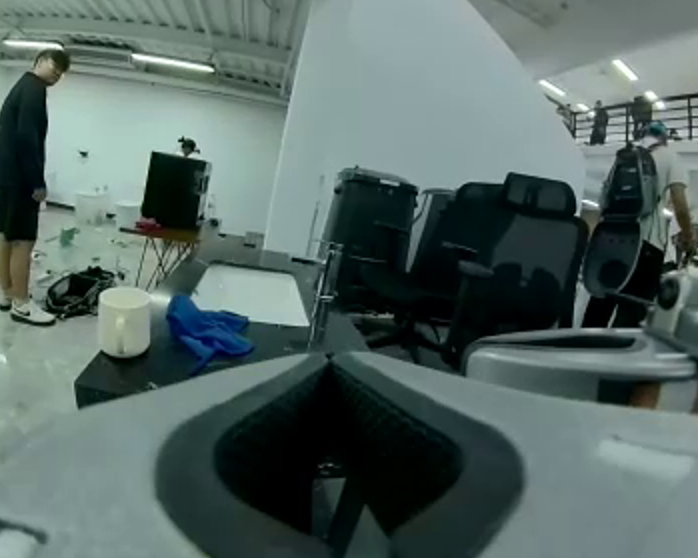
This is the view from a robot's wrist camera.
The real-world distance between the point at 389,325 and the point at 259,331 is approximately 1.4 m.
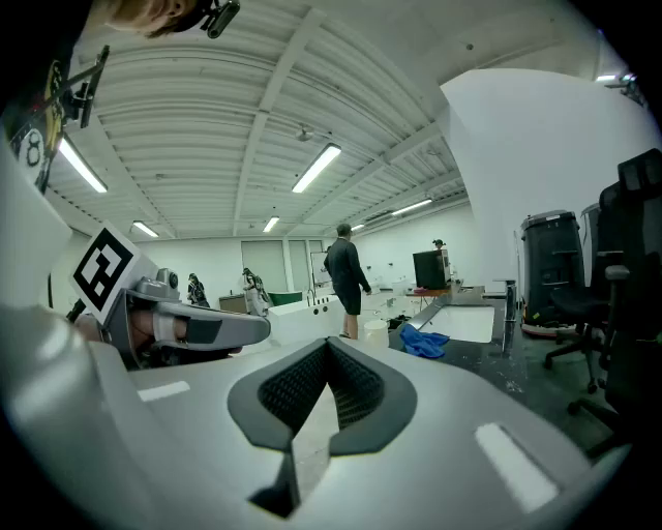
The real-world distance between the point at 397,267 and the point at 241,310 is approximately 5.6 m.
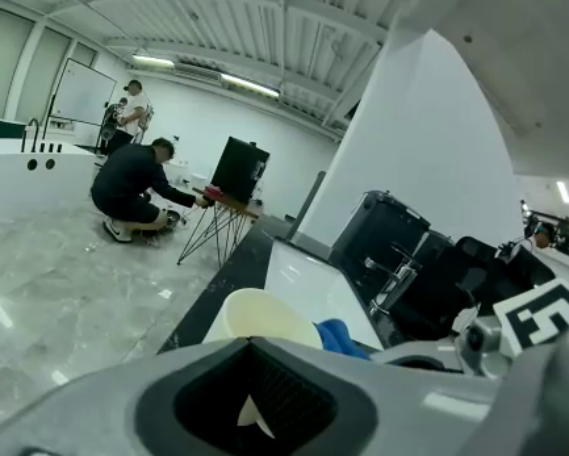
The real-world distance between the point at 273,260 and the point at 256,65 is approximately 3.9 m.
